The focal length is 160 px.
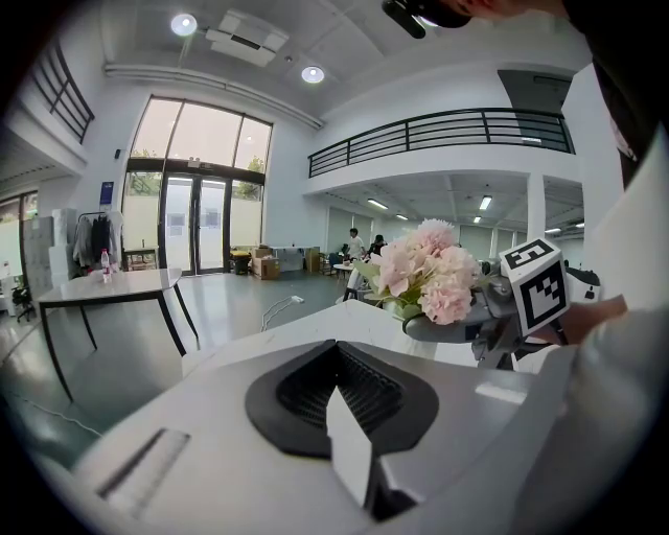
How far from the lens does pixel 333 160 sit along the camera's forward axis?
12.772ft

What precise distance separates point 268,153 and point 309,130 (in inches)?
66.57

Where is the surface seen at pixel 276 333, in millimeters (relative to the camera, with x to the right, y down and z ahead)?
(-176, 219, 459)

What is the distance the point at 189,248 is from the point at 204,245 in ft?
1.22

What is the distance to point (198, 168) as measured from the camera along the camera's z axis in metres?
2.75

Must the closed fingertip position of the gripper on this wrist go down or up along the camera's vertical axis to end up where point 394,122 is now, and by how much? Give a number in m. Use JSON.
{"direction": "up", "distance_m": 3.080}

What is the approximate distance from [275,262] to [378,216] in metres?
5.01

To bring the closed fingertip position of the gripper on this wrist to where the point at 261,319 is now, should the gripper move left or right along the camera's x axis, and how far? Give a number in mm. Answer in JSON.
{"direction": "left", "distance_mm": 951}

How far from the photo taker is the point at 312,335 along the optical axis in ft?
1.53

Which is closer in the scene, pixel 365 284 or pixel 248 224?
pixel 365 284

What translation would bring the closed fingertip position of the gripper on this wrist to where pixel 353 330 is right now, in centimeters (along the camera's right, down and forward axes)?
(6.4, 17.3, 40.2)

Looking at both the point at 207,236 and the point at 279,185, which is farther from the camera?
the point at 279,185

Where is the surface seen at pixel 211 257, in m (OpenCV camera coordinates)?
(-3.108, -0.171, 3.492)

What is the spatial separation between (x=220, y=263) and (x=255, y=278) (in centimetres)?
115.2

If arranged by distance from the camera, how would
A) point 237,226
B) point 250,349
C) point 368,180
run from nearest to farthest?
point 250,349, point 368,180, point 237,226

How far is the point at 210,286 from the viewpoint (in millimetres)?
2776

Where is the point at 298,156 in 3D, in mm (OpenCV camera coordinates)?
(-1050, -3333, 4262)

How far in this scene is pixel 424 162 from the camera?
7.497ft

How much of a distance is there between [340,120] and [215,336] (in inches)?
219.49

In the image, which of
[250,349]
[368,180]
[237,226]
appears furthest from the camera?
[237,226]

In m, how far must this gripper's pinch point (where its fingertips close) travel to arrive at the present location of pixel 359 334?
0.43

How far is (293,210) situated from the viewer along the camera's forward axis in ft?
14.96

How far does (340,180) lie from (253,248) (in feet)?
9.34

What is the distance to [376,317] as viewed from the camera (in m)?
0.61

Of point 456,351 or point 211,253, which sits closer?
point 456,351

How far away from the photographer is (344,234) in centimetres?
630.6

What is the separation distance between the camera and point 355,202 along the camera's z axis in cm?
592.8
